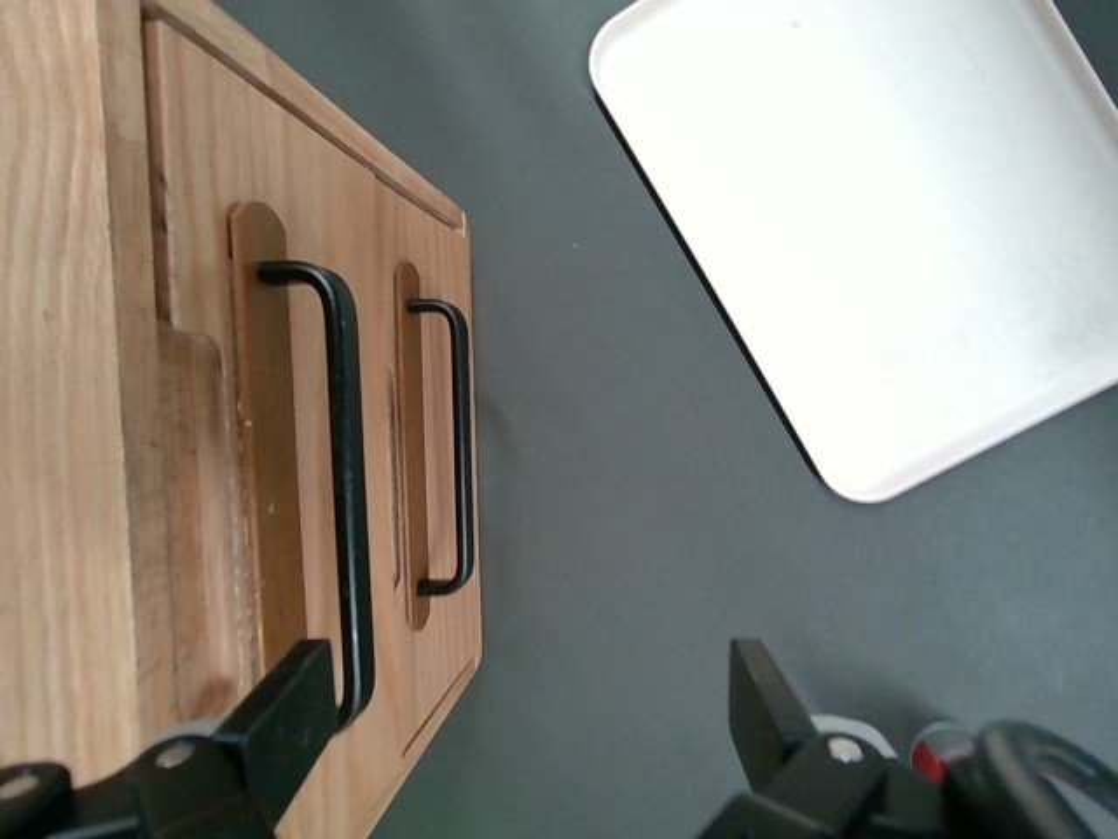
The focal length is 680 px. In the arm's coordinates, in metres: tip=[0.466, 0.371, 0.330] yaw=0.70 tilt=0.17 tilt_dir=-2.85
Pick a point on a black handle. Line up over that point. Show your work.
Black handle: pixel (339, 310)
Spot straight below the gripper: (628, 462)
Gap right in the image: about -0.074 m
Gap up in the image: about 0.087 m
Image right, in the arm's axes = (cos(yaw), sin(yaw)) = (cos(0.70), sin(0.70)) = (0.765, 0.644)
Image up, in the arm's axes = (-sin(yaw), cos(yaw)) = (-0.644, 0.765)
Move = gap right * image right + gap up * image up = -0.074 * (0.765, 0.644) + 0.087 * (-0.644, 0.765) = (-0.113, 0.019) m
Goal = tip + move = (0.466, 0.371) + (-0.113, 0.019) = (0.353, 0.390) m
Length of the move = sqrt((-0.113)^2 + 0.019^2) = 0.115 m
Lined up to begin with (within 0.02 m)? 0.115 >= 0.02, so no
